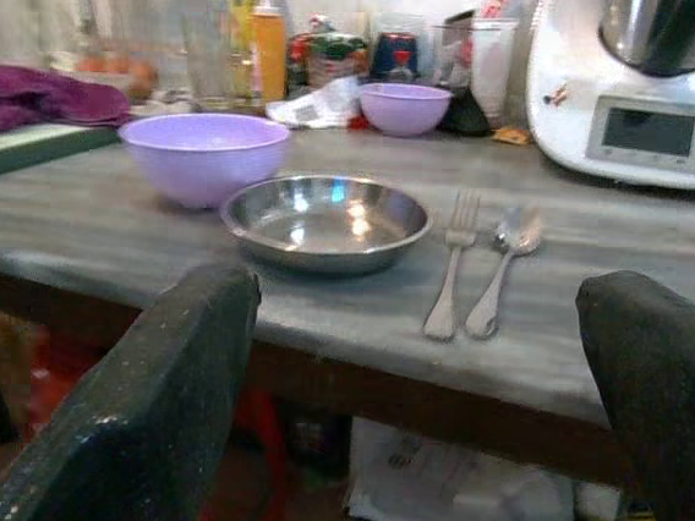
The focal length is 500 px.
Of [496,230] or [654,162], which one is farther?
[654,162]

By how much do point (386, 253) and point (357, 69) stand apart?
578mm

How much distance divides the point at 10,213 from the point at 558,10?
2.182 feet

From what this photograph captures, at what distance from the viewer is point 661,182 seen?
0.542 meters

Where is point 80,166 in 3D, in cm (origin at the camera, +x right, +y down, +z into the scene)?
(-28.7, -10.1, 54.4)

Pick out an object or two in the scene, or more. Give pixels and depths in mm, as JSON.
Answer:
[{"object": "steel bowl", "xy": [326, 223], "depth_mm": 407}, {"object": "worktop", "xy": [119, 237], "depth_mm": 392}]

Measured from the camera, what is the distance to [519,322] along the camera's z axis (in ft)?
1.013

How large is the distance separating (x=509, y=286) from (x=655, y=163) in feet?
1.085

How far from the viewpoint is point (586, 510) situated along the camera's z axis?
2.480 feet

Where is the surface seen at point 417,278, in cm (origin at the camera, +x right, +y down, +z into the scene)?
(5.0, 1.2, 35.2)

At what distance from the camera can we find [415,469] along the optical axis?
2.513ft

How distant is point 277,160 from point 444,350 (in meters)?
0.222

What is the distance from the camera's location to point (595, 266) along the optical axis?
382mm

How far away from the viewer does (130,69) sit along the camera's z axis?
89.0 cm

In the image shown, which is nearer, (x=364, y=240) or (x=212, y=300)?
(x=212, y=300)

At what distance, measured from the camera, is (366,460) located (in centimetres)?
78.3

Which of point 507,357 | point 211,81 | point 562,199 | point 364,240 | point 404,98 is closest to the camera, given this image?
point 507,357

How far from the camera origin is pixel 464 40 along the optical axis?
0.800 metres
